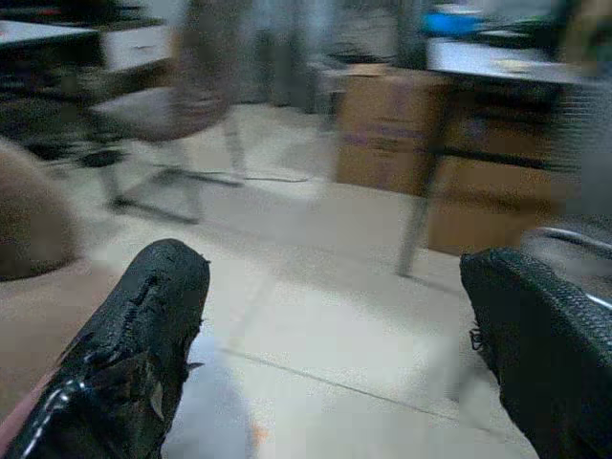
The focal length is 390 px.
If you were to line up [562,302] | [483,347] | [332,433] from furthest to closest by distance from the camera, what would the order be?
[332,433] → [483,347] → [562,302]

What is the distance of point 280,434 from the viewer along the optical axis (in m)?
0.917

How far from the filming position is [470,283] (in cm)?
10.2

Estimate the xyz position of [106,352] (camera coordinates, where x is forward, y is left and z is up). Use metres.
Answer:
(0.061, 0.031, -0.020)

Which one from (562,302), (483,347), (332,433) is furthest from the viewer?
(332,433)

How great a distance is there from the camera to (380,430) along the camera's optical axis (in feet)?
3.061

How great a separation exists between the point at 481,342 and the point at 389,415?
3.230ft

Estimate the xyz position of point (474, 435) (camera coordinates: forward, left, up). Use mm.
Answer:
(931, -405, -506)

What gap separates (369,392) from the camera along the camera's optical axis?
3.331ft

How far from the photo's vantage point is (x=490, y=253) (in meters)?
0.100

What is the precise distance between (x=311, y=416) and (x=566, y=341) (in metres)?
0.999

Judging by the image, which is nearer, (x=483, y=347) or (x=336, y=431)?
(x=483, y=347)

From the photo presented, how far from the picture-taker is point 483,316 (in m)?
0.098

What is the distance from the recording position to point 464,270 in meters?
0.105

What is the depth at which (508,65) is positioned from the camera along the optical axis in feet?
3.385

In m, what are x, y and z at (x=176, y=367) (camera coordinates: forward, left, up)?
(0.071, 0.024, -0.026)

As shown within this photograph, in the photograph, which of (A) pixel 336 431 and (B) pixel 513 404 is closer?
(B) pixel 513 404

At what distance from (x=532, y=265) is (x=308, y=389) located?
1026mm

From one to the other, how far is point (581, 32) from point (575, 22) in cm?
7.6

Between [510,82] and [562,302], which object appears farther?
[510,82]

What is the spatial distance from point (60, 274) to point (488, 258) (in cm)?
87.1

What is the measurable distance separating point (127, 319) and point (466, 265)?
82mm

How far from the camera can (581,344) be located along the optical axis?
0.063 meters
